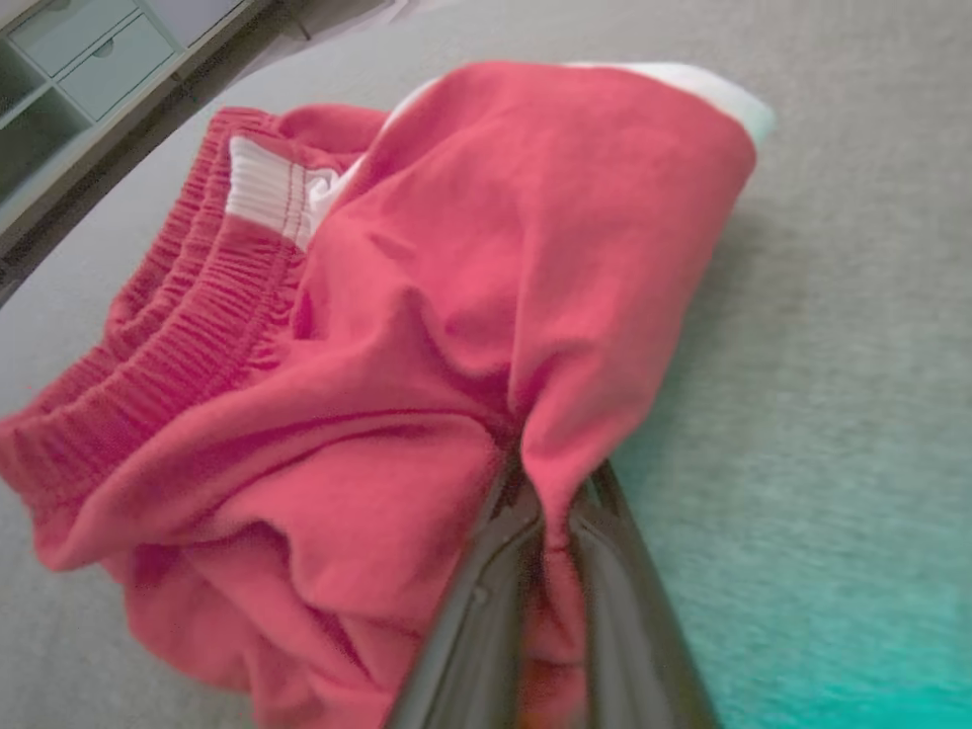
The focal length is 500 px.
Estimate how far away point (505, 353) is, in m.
0.090
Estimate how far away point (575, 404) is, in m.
0.078
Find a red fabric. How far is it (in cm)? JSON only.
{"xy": [387, 334], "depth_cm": 8.7}
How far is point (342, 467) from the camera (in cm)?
9.0
